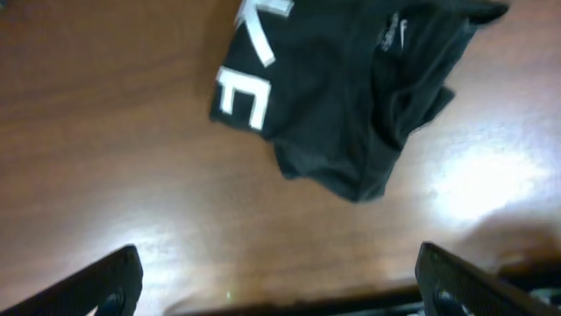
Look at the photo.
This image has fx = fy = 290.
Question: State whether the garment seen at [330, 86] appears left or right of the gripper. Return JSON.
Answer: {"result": "right"}

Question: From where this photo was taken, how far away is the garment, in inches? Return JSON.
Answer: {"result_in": 10.0}

